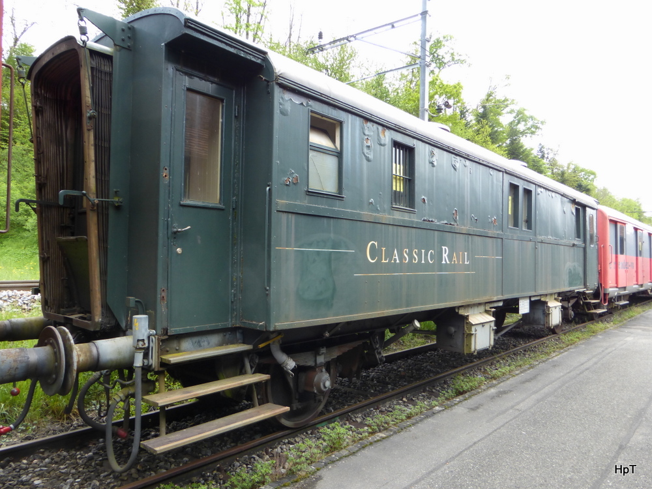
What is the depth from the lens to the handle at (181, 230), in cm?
362.3
